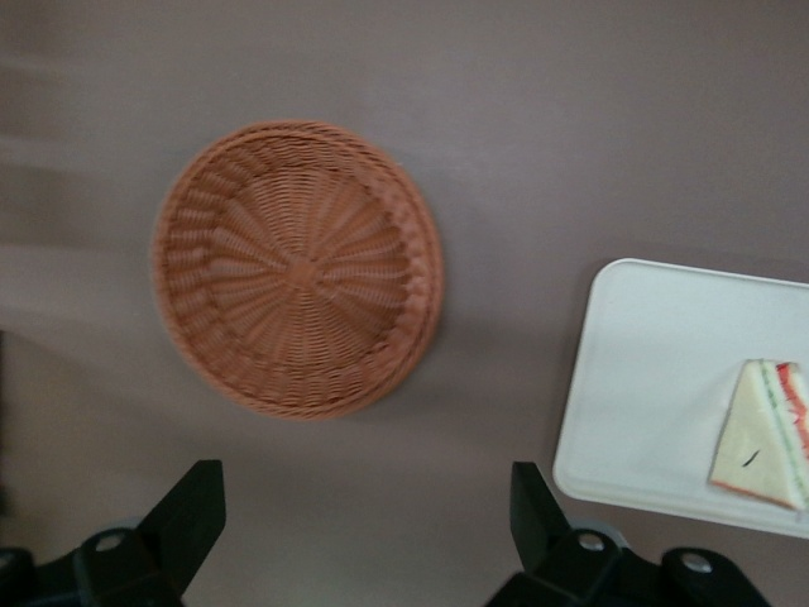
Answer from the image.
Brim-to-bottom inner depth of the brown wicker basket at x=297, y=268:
46 millimetres
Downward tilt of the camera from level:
79 degrees
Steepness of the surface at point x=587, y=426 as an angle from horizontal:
0 degrees
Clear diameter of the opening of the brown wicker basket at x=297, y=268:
274 millimetres
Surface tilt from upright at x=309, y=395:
35 degrees
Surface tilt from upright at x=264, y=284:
89 degrees
